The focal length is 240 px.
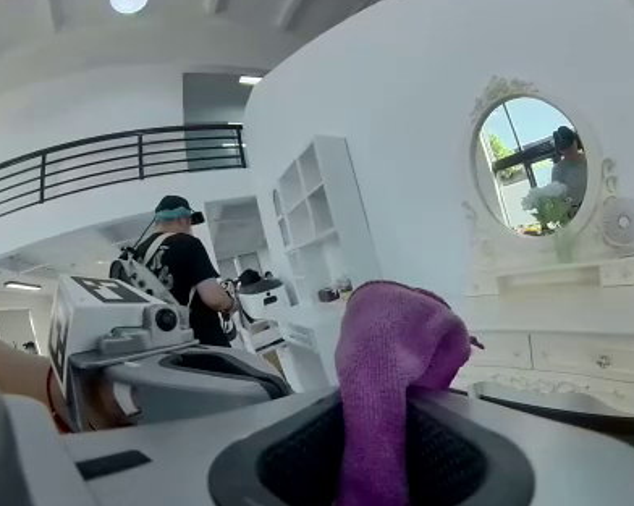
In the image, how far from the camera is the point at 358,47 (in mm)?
1358

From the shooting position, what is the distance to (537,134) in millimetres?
627

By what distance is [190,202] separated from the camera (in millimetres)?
3399

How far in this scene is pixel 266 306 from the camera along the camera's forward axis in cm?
278.0

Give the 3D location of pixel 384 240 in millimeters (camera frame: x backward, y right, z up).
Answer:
(-1491, 418, 84)

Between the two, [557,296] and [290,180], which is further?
[290,180]

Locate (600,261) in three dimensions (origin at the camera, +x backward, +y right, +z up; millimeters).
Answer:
(-445, 872, -14)

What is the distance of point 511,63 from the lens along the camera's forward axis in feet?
2.045

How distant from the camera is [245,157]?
3.958 m

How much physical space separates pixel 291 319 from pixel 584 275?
5.343 feet

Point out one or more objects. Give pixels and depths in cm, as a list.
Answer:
- purple cloth (379, 480): 7.4 cm

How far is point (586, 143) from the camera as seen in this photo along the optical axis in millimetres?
470

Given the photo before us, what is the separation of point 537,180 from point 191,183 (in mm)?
3908

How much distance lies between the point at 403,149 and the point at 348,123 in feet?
1.838

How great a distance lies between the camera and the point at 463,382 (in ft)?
2.214

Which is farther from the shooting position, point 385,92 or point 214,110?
point 214,110

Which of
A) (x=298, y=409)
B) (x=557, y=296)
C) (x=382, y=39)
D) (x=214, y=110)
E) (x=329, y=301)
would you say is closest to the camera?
(x=298, y=409)

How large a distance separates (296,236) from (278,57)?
4118 mm
